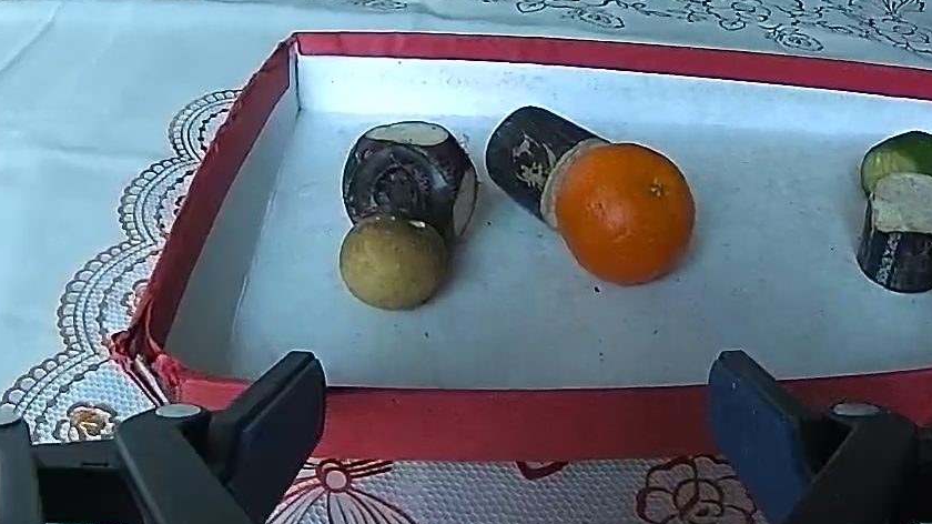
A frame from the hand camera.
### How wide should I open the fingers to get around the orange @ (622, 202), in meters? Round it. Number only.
0.04

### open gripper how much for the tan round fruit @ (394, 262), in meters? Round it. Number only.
0.03

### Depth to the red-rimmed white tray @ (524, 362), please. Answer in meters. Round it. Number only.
0.23

